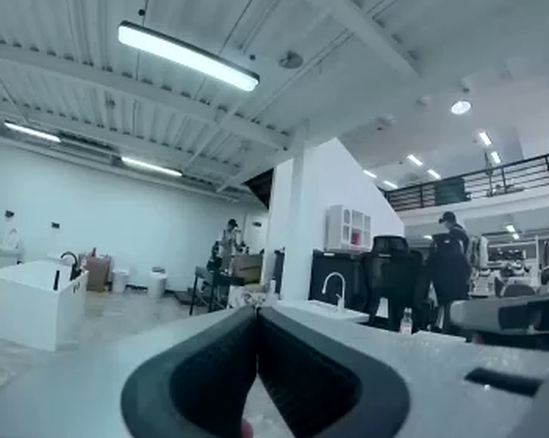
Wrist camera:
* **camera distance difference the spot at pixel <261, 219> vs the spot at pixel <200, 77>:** 3.56 m
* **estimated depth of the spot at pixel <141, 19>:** 1.29 m
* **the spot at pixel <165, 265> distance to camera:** 4.68 m
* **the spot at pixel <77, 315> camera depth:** 2.08 m
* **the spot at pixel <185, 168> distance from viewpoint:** 4.18 m
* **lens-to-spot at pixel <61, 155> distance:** 3.36 m
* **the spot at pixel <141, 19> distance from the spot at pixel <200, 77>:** 0.81 m
